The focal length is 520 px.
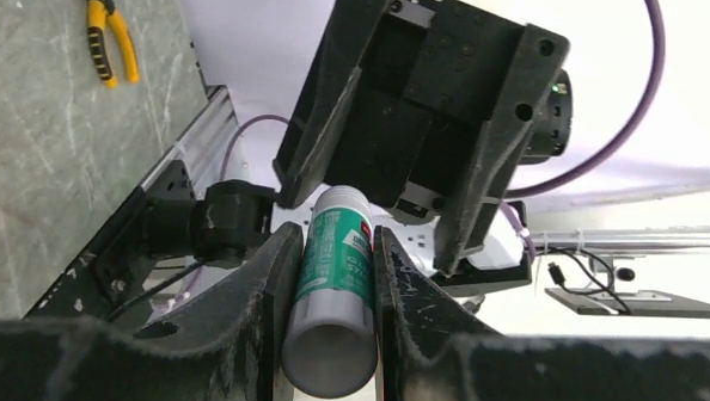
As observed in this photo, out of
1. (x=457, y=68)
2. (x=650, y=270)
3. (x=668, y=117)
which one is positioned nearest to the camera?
(x=457, y=68)

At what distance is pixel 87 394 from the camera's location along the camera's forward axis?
0.109 ft

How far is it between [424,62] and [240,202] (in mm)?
344

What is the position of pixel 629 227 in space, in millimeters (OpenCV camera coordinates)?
(492, 48, 919)

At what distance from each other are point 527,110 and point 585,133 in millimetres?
677

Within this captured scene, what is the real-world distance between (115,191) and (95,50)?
14.4 cm

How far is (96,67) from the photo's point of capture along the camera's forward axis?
1.672 feet

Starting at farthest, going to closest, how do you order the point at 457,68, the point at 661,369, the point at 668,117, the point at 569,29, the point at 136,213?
1. the point at 668,117
2. the point at 569,29
3. the point at 136,213
4. the point at 457,68
5. the point at 661,369

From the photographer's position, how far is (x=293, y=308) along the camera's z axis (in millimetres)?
87

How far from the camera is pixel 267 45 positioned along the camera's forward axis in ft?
2.45

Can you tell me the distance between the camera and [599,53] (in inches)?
28.70

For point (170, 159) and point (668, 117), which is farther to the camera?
point (668, 117)

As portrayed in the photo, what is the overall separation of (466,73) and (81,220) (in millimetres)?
410

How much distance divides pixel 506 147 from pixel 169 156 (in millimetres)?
533

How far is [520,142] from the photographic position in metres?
0.22

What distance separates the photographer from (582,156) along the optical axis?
0.84 meters

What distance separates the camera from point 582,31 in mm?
711

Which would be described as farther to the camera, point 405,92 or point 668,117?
point 668,117

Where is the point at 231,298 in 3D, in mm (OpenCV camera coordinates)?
(-21, 17, 90)

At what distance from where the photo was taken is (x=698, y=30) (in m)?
0.70

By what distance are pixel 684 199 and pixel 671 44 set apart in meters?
0.31

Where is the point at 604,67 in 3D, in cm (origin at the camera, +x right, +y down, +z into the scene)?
(36.7, -19.6, 74.2)

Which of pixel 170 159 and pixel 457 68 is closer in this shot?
pixel 457 68
